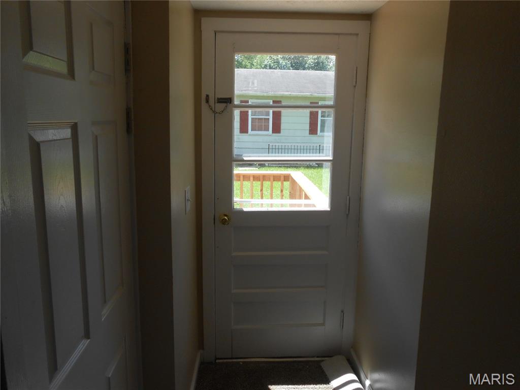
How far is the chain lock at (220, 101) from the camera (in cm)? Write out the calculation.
Opposite edges: (205, 101), (232, 101)
Real size ≈ 15.5 cm
Apparent size = 232 − 205 = 27 px
Focal length ≈ 390 px
Distance = focal length × real size / apparent size = 390 × 15.5 / 27 = 223.9 cm
